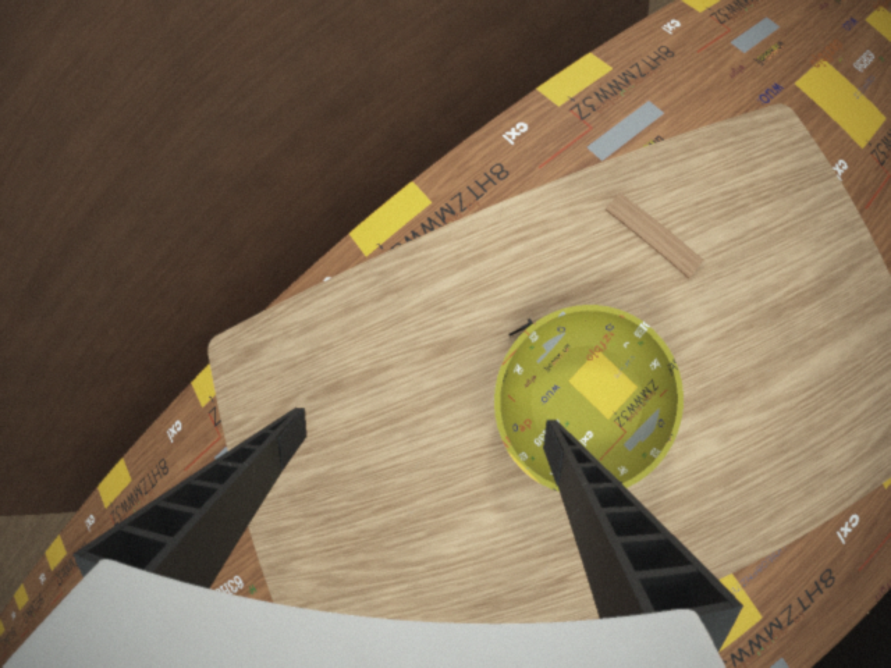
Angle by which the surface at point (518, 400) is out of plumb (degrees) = 44 deg
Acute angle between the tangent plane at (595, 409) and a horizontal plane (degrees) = 0 deg
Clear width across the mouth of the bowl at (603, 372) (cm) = 10.8 centimeters
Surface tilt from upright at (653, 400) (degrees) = 47 deg
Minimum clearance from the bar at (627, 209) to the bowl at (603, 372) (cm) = 6.2 centimeters
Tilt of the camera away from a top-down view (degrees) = 18 deg
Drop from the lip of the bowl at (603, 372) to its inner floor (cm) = 3.0 centimeters
